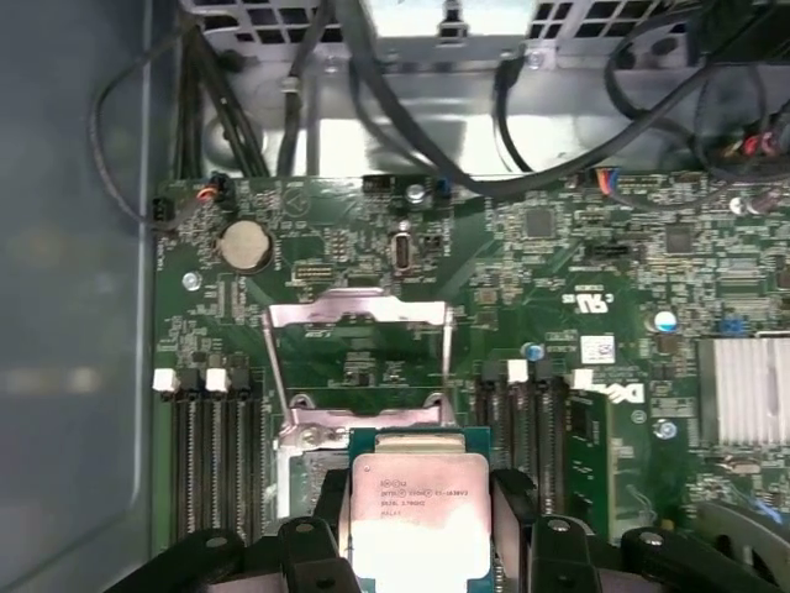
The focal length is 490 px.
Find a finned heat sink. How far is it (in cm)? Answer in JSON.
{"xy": [748, 388], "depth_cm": 18.9}
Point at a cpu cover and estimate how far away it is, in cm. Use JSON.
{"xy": [358, 307], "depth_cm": 20.2}
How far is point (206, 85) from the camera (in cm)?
22.0
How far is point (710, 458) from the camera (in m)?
0.20
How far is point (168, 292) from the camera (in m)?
0.21
